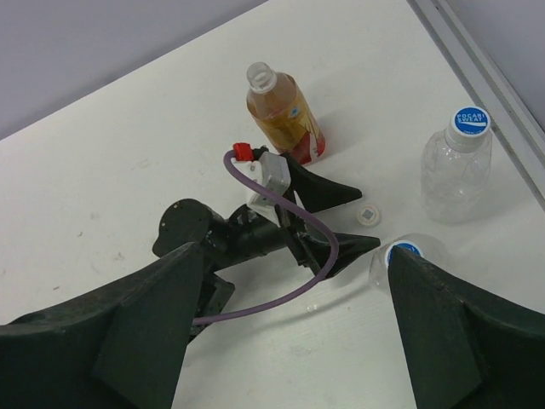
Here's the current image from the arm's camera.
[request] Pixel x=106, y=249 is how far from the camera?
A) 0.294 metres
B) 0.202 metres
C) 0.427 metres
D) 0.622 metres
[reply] D) 0.622 metres
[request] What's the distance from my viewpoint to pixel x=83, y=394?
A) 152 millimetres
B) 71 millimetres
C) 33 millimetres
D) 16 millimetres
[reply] B) 71 millimetres
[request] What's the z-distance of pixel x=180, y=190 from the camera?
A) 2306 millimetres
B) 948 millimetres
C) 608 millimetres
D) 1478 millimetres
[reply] C) 608 millimetres
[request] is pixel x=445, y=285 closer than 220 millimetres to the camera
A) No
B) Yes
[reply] B) Yes
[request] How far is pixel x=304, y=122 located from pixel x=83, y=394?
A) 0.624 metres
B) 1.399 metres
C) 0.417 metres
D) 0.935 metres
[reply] C) 0.417 metres
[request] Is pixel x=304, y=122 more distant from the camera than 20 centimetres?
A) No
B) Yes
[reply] B) Yes
